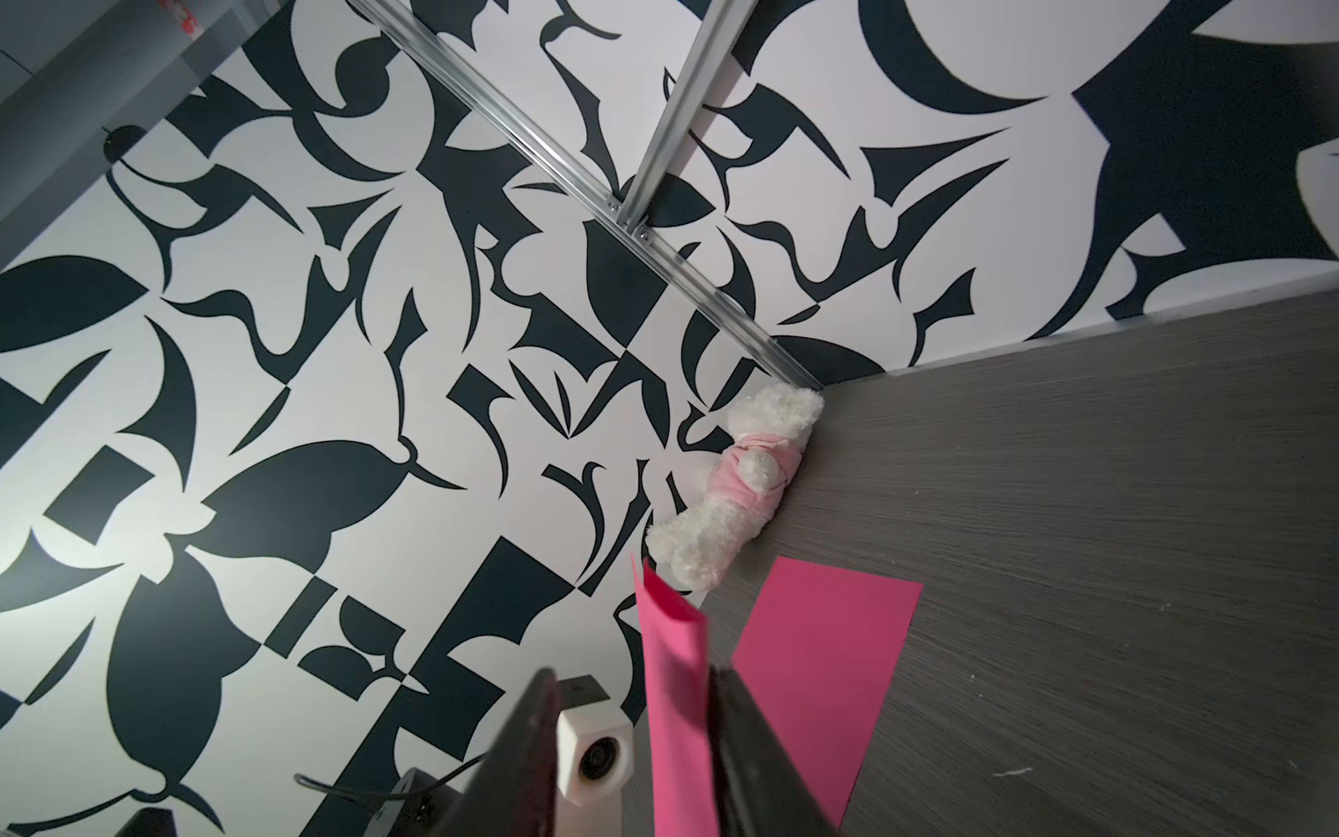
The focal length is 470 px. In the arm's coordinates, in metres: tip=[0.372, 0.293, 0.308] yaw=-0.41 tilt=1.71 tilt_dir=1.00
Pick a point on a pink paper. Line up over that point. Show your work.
Pink paper: at (825, 632)
Spot straight below the gripper: (656, 695)
Gap right in the image ≈ -0.064 m (measured in the arm's xy plane; from this camera angle, the point appears right of the landing spot)
Gap up in the image ≈ 0.316 m
Image right, in the arm's axes = (cos(yaw), sin(yaw)) = (cos(-0.41), sin(-0.41)) = (0.917, -0.399)
Image up, in the arm's axes = (-sin(yaw), cos(yaw)) = (0.399, 0.917)
Move = gap right * image right + gap up * image up = -0.064 * (0.917, -0.399) + 0.316 * (0.399, 0.917) = (0.067, 0.315) m
New position = tip + move = (0.372, 0.293) + (0.067, 0.315) = (0.439, 0.608) m
Length of the move = sqrt(0.067^2 + 0.315^2) = 0.322 m
Already lined up (within 0.02 m)? 0.322 >= 0.02, so no
